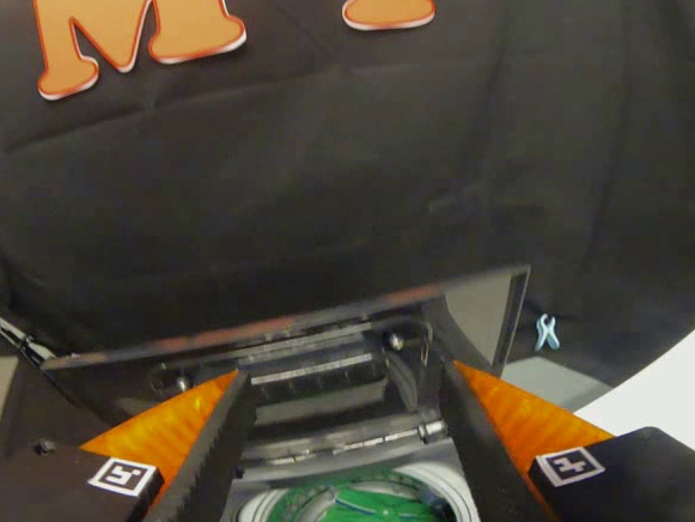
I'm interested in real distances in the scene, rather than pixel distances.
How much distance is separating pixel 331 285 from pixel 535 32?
0.740 metres

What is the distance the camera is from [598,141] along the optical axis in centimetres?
69.5

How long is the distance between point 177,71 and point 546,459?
2.182 feet

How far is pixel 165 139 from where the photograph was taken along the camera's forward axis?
1.911 feet

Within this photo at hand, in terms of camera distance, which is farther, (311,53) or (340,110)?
(340,110)

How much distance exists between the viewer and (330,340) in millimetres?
252

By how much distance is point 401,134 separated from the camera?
2.157 ft

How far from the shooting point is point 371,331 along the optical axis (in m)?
0.257

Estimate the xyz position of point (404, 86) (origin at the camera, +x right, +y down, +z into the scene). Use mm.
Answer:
(99, -335, 597)

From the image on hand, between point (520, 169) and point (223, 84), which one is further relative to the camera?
point (520, 169)

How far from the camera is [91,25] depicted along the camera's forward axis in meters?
0.409

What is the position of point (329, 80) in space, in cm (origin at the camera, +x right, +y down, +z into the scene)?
(-2.9, -33.1, 56.9)

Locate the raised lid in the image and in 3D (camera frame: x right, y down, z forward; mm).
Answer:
[305, 325], at (-27, 47, 247)

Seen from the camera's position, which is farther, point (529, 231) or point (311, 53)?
point (529, 231)

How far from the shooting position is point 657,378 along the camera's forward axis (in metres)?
0.512

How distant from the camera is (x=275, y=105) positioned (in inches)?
22.92

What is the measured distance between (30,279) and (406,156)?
0.968m

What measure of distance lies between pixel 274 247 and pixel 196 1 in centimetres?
54.0
